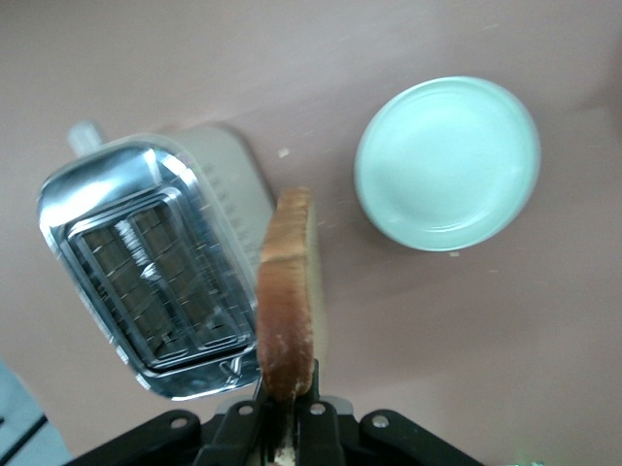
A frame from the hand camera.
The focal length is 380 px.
Operator: Tell me how far into the scene the surface at <74, 292> sits, measured from the camera. (in centimetres)
Robot: 55.5
Operator: Tell me how far into the scene the surface at <497, 224> sits, measured from the camera. (in centimetres)
Robot: 45.0
Operator: Tell me how far into the scene the surface at <572, 279> sits, measured from the camera. (in centimetres)
Robot: 48.6
